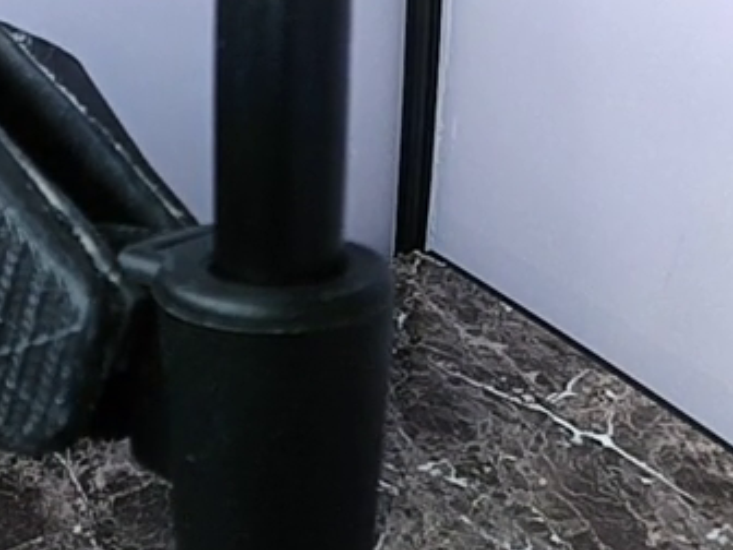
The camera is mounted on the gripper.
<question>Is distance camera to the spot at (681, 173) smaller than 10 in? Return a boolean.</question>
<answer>false</answer>
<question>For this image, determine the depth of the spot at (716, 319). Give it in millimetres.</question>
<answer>That's 644 mm.</answer>
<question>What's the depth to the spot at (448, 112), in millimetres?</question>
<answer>856 mm or so.</answer>
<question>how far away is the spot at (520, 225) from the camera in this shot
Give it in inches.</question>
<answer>Its depth is about 32 in.</answer>
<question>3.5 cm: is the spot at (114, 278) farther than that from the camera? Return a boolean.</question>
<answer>true</answer>
